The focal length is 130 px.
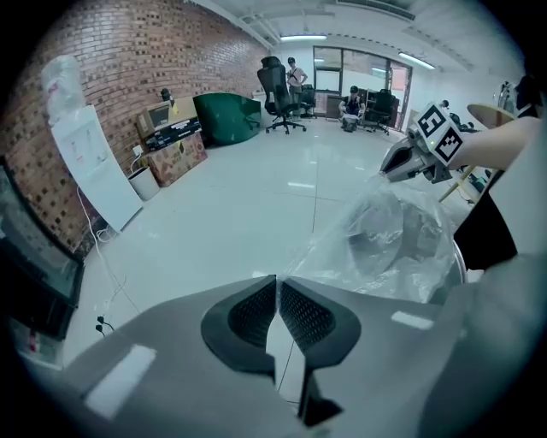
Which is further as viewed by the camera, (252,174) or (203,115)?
(203,115)

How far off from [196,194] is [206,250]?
0.488 metres

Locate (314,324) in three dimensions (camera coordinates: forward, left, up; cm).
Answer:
(6.8, -2.6, -7.3)

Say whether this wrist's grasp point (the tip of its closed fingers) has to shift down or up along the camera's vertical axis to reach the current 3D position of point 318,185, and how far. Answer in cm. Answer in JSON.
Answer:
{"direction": "up", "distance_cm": 23.6}

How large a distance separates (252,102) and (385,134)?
3301mm

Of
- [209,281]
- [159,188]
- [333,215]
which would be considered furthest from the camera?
[159,188]

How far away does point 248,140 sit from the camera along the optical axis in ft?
5.561

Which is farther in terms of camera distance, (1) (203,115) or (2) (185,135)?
(1) (203,115)

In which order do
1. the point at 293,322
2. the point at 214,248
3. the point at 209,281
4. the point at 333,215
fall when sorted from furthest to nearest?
the point at 333,215 → the point at 214,248 → the point at 209,281 → the point at 293,322

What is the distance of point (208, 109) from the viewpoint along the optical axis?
115.5 cm

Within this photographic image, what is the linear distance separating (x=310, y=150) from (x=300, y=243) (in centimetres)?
109.4

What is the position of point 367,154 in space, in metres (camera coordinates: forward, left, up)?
(1.197, -1.035, 0.679)

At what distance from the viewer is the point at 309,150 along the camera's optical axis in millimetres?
1229

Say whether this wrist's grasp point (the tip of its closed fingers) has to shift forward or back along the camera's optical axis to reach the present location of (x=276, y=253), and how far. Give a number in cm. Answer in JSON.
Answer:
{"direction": "forward", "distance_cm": 36.1}

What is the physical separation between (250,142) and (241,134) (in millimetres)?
203

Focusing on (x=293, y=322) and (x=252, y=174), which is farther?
(x=252, y=174)

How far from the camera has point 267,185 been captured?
2.623ft

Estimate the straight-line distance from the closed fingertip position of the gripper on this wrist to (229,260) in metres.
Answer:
0.412

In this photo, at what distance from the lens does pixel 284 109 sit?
5.304 feet

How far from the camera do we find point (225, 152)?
1380 mm

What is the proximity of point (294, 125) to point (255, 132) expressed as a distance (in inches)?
27.57

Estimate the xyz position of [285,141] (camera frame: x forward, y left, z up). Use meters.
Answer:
(1.522, -0.115, 0.936)

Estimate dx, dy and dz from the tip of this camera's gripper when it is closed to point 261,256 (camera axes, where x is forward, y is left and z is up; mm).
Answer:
(356, 63, -102)

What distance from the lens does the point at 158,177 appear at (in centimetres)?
86.8

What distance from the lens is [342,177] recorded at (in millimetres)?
829

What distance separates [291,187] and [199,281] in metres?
0.657

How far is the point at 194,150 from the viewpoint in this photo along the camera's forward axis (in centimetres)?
112.6
